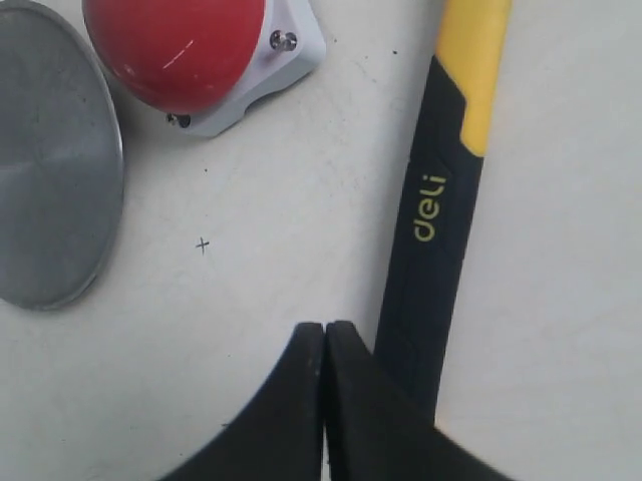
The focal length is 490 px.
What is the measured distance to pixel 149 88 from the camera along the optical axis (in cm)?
21.2

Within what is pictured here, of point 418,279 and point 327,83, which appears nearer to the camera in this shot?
point 418,279

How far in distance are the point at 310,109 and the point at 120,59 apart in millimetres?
87

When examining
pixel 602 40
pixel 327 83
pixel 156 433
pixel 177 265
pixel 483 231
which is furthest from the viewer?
pixel 156 433

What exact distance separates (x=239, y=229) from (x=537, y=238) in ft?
0.496

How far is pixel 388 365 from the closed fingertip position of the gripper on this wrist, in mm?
99

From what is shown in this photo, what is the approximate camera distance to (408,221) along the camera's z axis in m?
0.202

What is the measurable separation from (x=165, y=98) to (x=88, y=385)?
0.241m

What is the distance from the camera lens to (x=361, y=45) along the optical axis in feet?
0.742

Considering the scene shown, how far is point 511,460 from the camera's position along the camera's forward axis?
218 millimetres

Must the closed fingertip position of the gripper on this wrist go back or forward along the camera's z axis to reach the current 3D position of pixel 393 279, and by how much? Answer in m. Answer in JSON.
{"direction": "forward", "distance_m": 0.089}

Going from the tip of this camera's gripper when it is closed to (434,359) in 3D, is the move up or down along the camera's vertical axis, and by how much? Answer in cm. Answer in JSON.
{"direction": "down", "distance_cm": 2.3}

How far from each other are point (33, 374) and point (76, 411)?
0.052 meters

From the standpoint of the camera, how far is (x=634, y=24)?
0.177m

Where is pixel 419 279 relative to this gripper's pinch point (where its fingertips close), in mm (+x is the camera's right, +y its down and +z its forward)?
(39, -10, 81)

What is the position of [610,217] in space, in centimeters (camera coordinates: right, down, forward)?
(11.0, -0.1, 18.8)

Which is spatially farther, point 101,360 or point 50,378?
point 50,378

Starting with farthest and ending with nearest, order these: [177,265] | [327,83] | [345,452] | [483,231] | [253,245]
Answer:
[177,265] > [253,245] > [327,83] > [483,231] > [345,452]

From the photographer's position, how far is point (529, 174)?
20.0 cm

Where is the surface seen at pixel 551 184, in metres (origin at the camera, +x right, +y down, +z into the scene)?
(0.091, -0.015, 0.196)

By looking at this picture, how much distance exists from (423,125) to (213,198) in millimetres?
133

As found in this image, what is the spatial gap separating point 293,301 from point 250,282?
2.9 cm

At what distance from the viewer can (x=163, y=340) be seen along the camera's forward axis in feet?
1.030

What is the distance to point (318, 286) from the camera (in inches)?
9.99

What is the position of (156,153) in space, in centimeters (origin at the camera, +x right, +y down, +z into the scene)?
(-9.7, -4.0, 29.5)

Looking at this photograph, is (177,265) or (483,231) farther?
(177,265)

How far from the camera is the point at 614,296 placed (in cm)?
19.1
